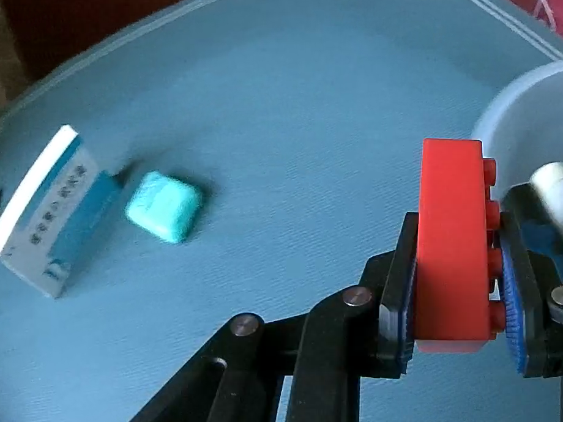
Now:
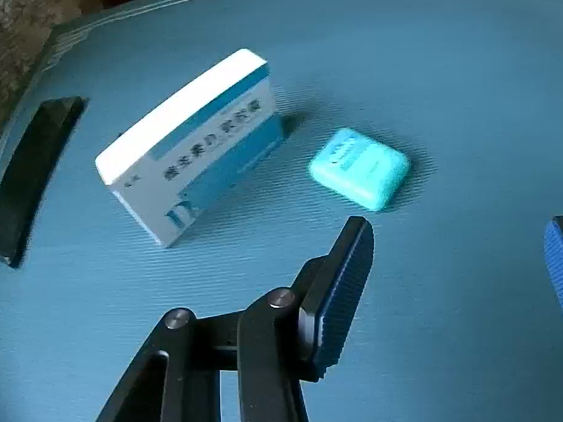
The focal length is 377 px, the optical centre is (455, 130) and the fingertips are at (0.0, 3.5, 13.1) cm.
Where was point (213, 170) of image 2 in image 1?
[67, 230]
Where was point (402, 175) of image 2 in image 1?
[192, 207]
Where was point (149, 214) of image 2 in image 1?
[33, 275]
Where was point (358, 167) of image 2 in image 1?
[156, 206]
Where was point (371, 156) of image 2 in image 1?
[166, 194]
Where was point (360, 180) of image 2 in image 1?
[158, 217]
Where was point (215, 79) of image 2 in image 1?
[47, 155]
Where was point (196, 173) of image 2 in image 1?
[55, 235]
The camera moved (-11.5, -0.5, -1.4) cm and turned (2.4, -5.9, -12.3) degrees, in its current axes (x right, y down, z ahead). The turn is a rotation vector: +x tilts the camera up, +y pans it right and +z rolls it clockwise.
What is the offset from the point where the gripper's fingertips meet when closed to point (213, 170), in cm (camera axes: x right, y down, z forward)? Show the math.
Same point in image 1: (67, 230)
Lens distortion: too large to triangulate
Depth by eye ≈ 17.9 cm
Right of the camera ≈ -13.6 cm
Down from the camera ≈ 2.2 cm
From the fingertips = (right, down, depth) - fingertips = (-13.6, 2.2, 17.9) - (0.0, 3.5, 13.1) = (-13.6, -1.3, 4.8) cm
Would the fingertips close on that exact spot? no
